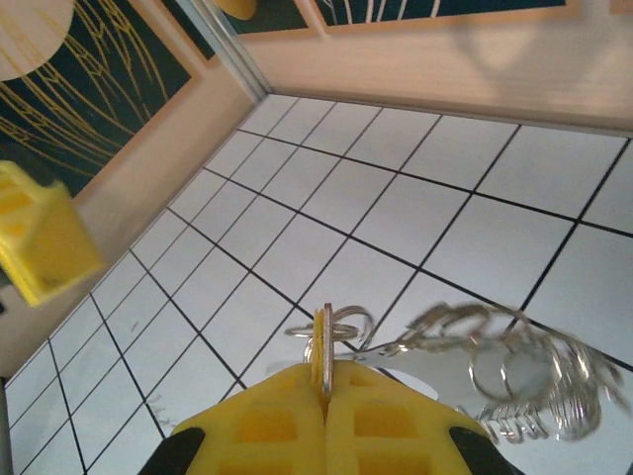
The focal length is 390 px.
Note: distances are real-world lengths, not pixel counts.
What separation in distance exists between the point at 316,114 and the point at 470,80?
0.262m

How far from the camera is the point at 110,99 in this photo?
660mm

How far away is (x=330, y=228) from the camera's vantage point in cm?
47.8

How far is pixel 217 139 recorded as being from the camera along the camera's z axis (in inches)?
31.16

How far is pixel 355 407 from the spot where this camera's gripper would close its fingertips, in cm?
2.4

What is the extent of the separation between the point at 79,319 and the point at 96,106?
35.8 cm

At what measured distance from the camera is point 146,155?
2.379 ft

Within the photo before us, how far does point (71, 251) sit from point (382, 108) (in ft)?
1.676

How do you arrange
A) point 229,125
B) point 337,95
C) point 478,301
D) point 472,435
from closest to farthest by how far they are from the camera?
point 472,435 → point 478,301 → point 337,95 → point 229,125

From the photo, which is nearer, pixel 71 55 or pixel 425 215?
pixel 425 215

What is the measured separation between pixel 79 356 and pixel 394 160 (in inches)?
21.48

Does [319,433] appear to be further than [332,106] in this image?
No

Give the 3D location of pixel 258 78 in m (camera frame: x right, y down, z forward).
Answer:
(-0.116, -0.328, 0.783)

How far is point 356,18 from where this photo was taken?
49.1 cm

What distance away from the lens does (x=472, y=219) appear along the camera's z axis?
38.5 centimetres

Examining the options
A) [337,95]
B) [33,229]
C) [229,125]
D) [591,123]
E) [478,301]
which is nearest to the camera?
[33,229]

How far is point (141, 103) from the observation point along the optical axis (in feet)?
2.269

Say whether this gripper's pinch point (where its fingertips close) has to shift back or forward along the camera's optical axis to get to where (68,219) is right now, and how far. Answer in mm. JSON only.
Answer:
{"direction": "forward", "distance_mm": 32}

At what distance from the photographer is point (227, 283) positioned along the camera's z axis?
515mm

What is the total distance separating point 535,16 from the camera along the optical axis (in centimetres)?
34.5

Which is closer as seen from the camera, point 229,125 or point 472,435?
point 472,435

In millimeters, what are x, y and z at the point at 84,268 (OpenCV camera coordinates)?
(-75, 9, 126)

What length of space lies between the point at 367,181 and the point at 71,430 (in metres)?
0.501

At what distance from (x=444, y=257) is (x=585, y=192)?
13.3 centimetres

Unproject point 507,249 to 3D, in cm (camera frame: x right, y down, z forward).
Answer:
(17.2, 0.7, 35.0)

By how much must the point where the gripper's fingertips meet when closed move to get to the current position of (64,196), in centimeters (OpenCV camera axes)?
(-8.5, -4.9, 3.5)

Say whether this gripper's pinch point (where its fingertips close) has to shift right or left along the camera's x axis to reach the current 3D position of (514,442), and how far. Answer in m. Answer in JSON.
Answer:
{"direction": "right", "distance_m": 0.136}
